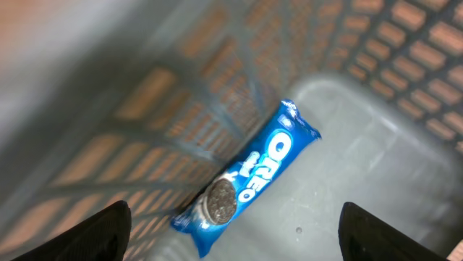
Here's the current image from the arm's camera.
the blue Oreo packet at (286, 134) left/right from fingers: 0.059 metres right
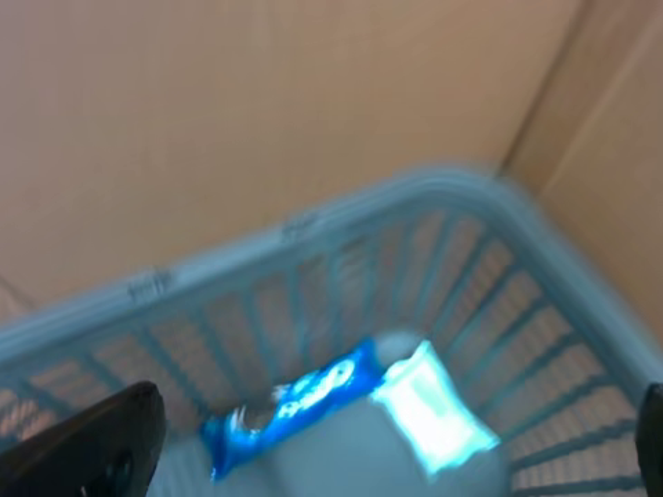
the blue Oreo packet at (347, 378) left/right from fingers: 0.051 metres left
